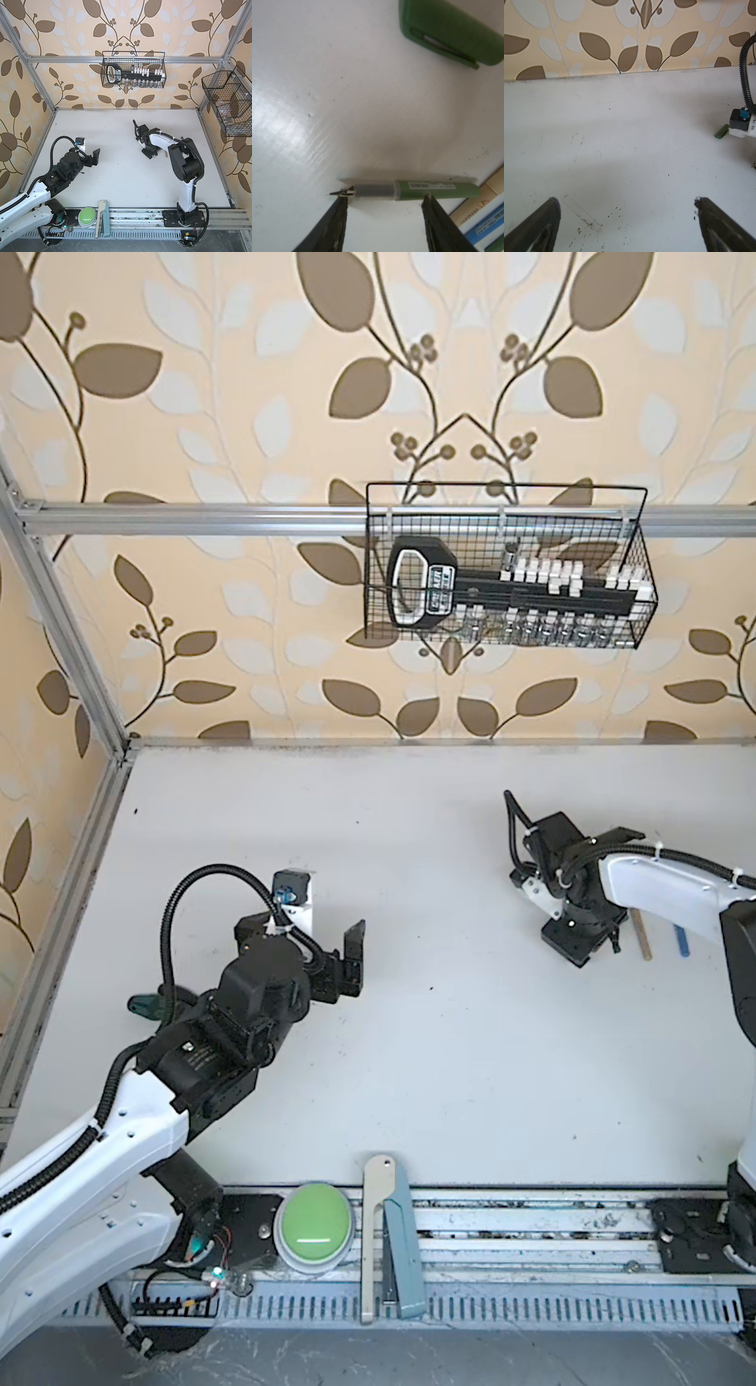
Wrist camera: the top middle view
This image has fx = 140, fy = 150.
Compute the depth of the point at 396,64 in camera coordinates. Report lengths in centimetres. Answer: 6.8 cm
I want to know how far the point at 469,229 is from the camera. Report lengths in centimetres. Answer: 16.3 cm
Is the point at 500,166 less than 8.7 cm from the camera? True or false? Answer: false
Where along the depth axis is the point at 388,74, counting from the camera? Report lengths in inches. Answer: 2.7 in
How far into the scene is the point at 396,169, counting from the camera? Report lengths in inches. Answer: 3.9 in
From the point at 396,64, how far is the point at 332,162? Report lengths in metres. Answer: 0.063 m
